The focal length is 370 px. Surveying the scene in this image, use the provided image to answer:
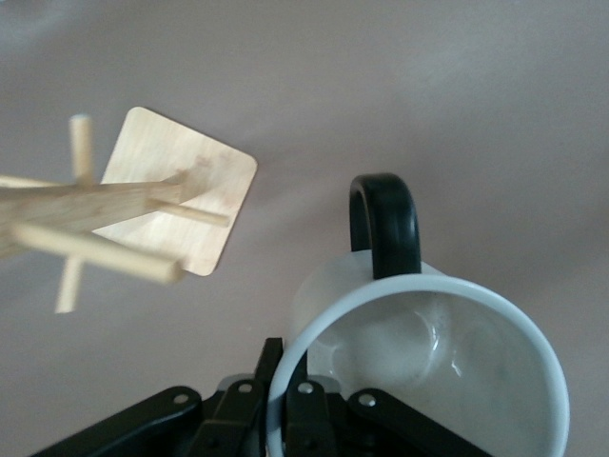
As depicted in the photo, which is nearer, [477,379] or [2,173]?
[477,379]

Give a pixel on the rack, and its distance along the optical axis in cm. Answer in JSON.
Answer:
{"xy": [143, 210], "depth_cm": 32.3}

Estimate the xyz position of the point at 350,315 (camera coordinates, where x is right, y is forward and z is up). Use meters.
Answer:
(0.023, 0.195, -0.044)

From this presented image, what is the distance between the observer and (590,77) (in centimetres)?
48.2

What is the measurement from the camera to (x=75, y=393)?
0.484m

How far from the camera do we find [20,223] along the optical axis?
0.153 metres

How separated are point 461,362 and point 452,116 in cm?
38.0

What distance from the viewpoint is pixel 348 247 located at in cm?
48.6

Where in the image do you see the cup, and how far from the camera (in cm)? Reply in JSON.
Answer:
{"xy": [418, 362], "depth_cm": 19.4}

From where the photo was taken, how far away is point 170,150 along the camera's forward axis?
43.8cm

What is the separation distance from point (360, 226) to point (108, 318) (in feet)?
1.411

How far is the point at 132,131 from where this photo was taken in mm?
433

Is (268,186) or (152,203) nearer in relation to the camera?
(152,203)

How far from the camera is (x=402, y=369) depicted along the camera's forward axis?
19.7 centimetres

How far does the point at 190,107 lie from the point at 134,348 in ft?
1.046

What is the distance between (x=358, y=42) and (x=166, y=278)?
418mm

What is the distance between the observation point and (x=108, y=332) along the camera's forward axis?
1.562 ft

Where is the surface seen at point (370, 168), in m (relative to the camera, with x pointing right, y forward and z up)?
(0.081, 0.474, 0.083)

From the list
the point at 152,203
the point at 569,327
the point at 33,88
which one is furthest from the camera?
the point at 569,327
